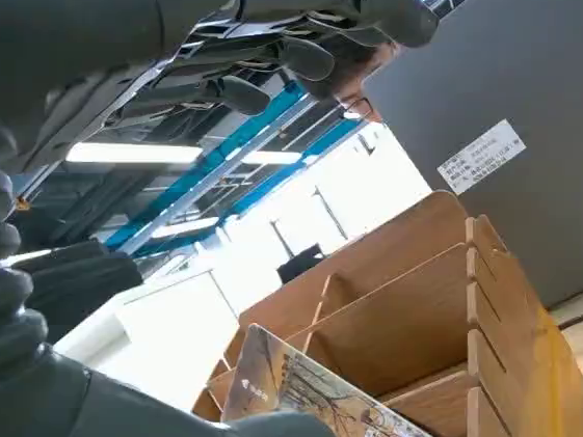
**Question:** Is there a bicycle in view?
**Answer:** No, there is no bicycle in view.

**Question:** distance from camera to the wooden box at (423, 319) in centimetres? No need to be exact.
**Answer:** 22

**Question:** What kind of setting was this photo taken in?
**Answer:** An indoor room with ceiling lights

**Question:** which is deeper the patterned card at (329, 408) or pixel (502, 386)
**Answer:** patterned card at (329, 408)

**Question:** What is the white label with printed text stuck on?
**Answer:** The white label is stuck on a plain grey surface.

